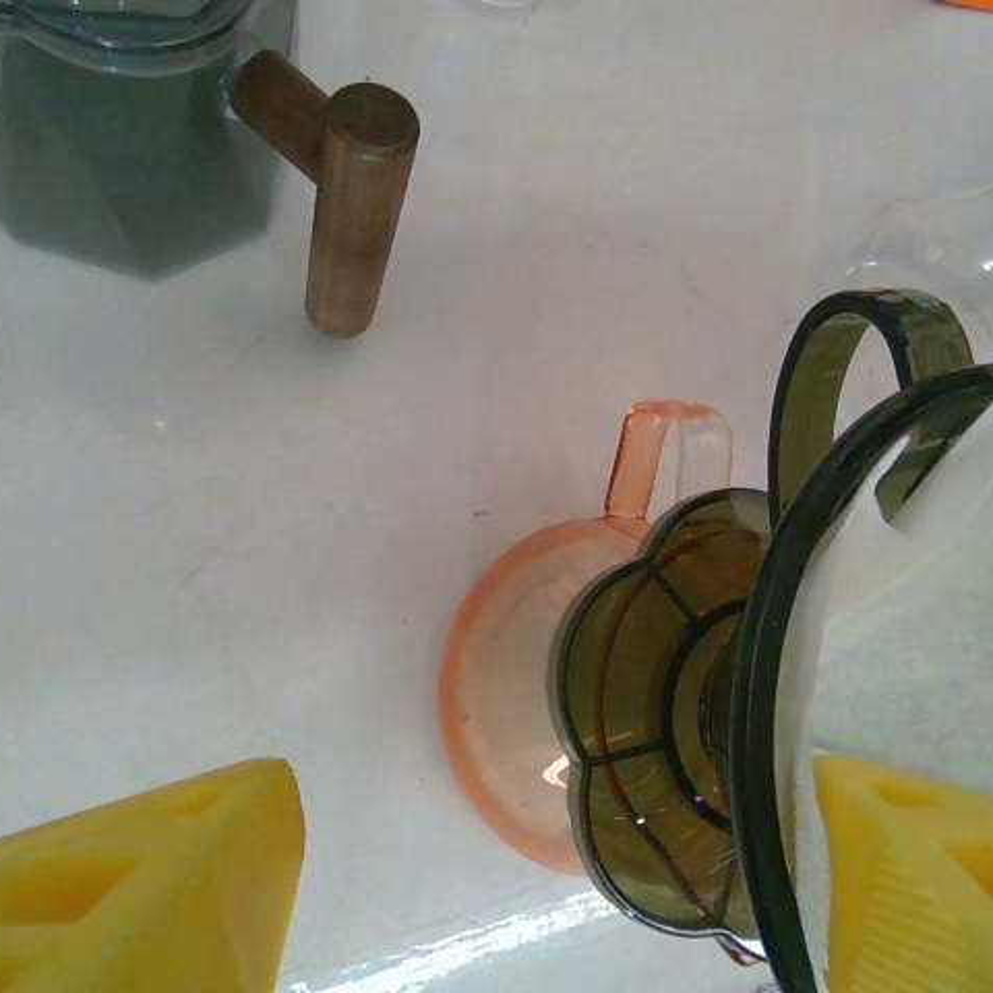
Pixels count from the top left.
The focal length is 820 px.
### what's the in-plane offset to the grey server at x=118, y=145 from the tool tip's line
(A) right 9 centimeters; up 6 centimeters
(B) right 9 centimeters; down 6 centimeters
(C) left 9 centimeters; down 6 centimeters
(D) left 9 centimeters; up 6 centimeters
D

### Is the dripper at x=667, y=725 right of the gripper or left of it?
(A) right
(B) left
A

### Approach-axis distance from fingertips to the dripper at x=667, y=725, please.
(A) 6 centimeters
(B) 3 centimeters
A

### how much to nudge the hand left or right for the pink handled cup at x=501, y=714
No need to be exact.
left 1 centimeter

### In the direction the fingers point, how far is the grey server at x=118, y=145 ahead of the jaws?
(A) 36 centimeters
(B) 12 centimeters
(C) 21 centimeters
(D) 60 centimeters
B

